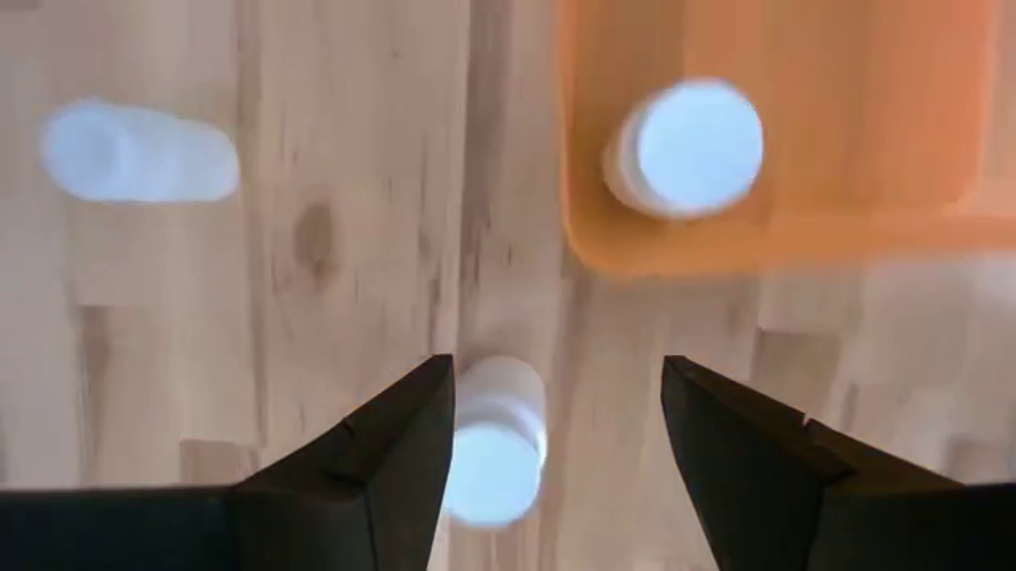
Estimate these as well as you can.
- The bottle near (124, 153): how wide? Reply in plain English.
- Side to side, the width of the bottle near (124, 153) is about 3.1cm.
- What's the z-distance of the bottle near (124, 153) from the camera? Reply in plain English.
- In this image, the depth of the bottle near (124, 153) is roughly 16.5cm.
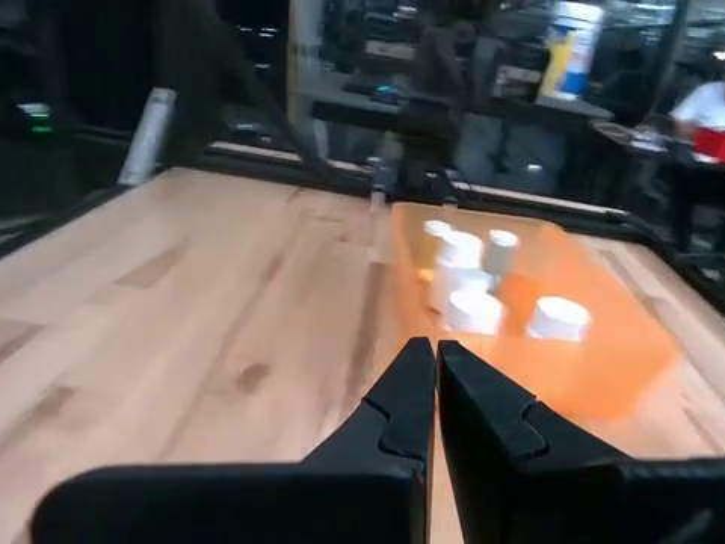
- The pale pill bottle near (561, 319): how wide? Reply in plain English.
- Side to side, the width of the pale pill bottle near (561, 319) is about 3.9cm.
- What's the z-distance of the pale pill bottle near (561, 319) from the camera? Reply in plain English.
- In this image, the depth of the pale pill bottle near (561, 319) is roughly 33.7cm.
